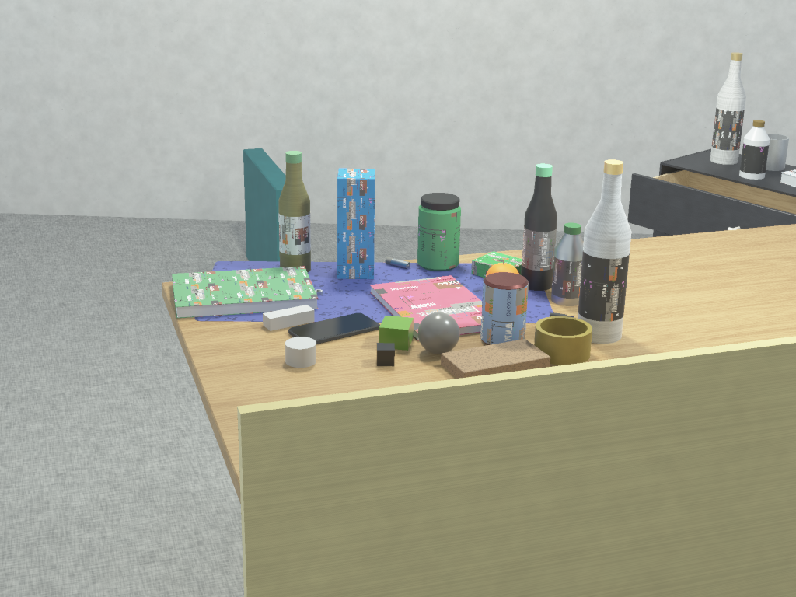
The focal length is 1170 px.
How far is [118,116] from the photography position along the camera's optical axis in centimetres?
500.1

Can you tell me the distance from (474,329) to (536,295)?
223mm

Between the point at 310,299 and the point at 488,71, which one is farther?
the point at 488,71

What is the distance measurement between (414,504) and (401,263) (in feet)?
2.753

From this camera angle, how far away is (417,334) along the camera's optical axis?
194.3cm

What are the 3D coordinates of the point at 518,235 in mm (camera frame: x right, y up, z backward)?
(517, 273, -5019)

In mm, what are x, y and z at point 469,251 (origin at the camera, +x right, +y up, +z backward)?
(293, 194, -4806)

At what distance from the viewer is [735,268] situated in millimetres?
2305

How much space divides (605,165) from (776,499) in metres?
0.577

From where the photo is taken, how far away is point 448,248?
7.350 feet

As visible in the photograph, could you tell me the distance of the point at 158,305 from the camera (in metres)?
4.186

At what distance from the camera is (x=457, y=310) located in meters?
2.031

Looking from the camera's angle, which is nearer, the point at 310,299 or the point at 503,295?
the point at 503,295

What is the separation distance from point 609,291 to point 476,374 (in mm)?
287

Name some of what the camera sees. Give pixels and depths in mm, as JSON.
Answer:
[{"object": "block", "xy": [385, 354], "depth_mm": 1838}, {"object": "can", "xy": [504, 308], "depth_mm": 1888}]

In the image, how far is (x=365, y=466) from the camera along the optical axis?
1451 mm

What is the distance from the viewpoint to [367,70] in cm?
487.3

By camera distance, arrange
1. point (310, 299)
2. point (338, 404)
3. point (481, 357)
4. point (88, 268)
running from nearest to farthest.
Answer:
1. point (338, 404)
2. point (481, 357)
3. point (310, 299)
4. point (88, 268)
